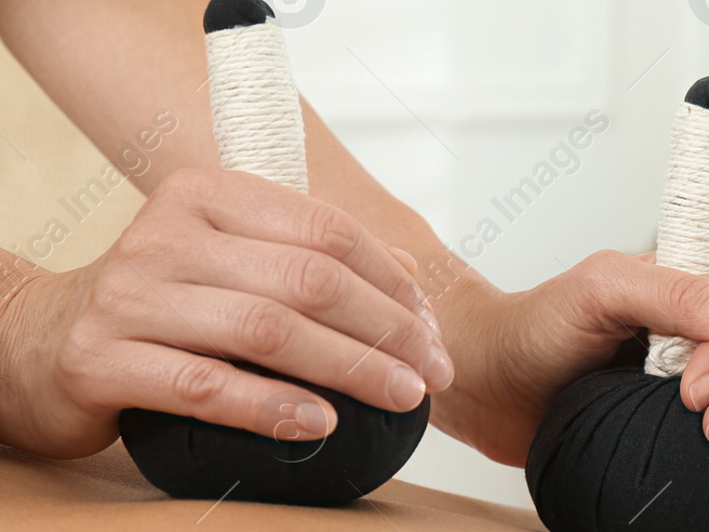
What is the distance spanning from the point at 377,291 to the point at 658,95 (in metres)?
2.15

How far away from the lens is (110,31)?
872 mm

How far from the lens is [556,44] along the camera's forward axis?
2.61 metres

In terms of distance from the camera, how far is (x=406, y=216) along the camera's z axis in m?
0.80

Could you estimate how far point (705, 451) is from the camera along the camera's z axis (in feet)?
1.89

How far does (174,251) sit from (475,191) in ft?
6.87

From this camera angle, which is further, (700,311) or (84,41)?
(84,41)

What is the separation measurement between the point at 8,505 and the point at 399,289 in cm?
21

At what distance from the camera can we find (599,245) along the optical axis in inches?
102

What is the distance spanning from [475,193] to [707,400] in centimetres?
205

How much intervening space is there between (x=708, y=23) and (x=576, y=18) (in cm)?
27

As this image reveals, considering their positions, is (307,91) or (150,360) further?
(307,91)

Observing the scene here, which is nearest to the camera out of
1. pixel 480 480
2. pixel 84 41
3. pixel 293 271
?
pixel 293 271

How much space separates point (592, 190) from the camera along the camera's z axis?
2.63 metres

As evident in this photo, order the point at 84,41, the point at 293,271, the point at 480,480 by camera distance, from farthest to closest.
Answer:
1. the point at 480,480
2. the point at 84,41
3. the point at 293,271

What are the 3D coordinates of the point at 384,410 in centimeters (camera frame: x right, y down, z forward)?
(1, 6, 56)

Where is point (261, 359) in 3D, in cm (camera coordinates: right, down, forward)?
(-4, 4, 54)

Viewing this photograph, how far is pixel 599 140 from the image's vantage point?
2617mm

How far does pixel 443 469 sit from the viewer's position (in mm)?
2385

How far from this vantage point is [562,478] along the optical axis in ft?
2.04

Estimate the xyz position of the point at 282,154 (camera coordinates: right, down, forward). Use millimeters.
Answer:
(-31, -50, 575)

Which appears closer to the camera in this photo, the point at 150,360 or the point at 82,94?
the point at 150,360

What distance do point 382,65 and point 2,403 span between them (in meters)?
2.03
